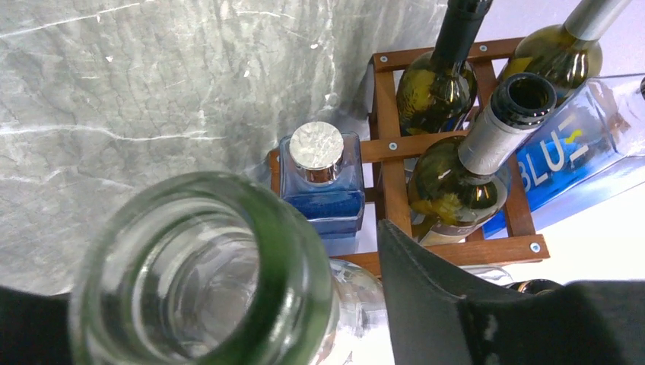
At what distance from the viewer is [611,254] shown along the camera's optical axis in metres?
0.60

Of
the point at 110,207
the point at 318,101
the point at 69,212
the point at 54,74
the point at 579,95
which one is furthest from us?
the point at 318,101

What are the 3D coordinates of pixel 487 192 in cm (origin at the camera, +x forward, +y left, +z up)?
(23.5, -11.4, -0.8)

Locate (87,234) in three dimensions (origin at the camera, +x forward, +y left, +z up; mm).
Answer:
(201, 148, -33)

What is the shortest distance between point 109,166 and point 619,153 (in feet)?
1.03

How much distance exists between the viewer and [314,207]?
0.24 m

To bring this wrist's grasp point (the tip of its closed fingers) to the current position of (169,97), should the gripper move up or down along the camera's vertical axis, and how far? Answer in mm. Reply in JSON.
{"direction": "up", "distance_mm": 66}

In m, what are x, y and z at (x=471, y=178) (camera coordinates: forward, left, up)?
(0.226, -0.098, 0.002)

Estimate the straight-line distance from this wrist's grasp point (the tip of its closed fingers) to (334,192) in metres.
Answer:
0.08

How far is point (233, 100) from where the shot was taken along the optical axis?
22.8 cm

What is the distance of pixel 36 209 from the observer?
0.17m

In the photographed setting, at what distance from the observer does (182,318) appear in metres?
0.07

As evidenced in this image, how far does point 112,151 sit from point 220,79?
75 millimetres

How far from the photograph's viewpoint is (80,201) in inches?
7.18

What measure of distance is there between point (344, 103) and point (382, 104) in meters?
0.05

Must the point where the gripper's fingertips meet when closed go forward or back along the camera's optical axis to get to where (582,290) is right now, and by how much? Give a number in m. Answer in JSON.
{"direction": "back", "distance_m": 0.116}

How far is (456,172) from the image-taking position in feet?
0.76

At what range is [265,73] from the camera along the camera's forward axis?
236 millimetres

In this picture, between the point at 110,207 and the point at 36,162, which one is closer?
the point at 36,162

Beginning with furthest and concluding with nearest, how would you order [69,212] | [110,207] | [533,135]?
[533,135], [110,207], [69,212]

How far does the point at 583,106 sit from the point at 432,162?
11.2cm

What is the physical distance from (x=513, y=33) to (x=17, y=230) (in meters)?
0.65

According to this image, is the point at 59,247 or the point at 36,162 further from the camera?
the point at 59,247

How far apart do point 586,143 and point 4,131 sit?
1.084 ft

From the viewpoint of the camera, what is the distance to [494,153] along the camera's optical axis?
0.20m

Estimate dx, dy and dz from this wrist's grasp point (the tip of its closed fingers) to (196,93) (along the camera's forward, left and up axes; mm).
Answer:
(49, 74, 72)

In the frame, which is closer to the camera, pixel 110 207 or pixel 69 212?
pixel 69 212
